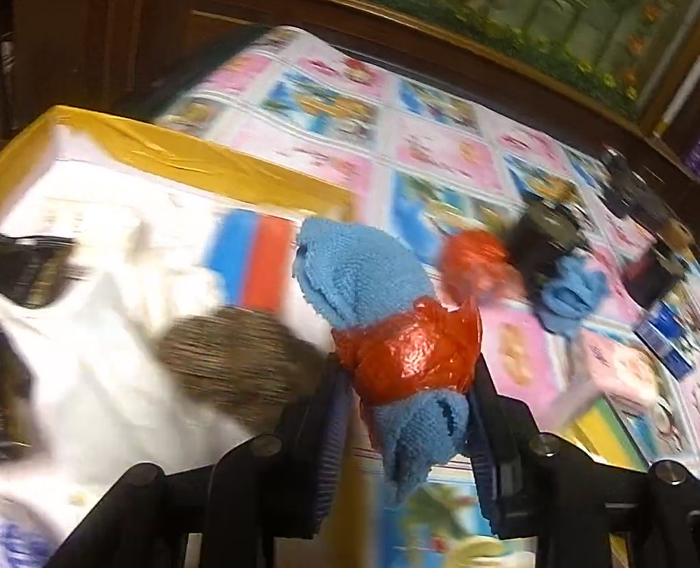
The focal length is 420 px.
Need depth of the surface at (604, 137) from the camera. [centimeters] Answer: 128.4 cm
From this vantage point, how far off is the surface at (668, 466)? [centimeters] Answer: 5.9 cm
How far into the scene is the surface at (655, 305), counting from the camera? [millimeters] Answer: 359 mm
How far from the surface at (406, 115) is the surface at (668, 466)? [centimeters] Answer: 52.5 cm
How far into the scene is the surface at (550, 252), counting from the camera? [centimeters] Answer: 30.5 cm
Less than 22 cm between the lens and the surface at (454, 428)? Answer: yes
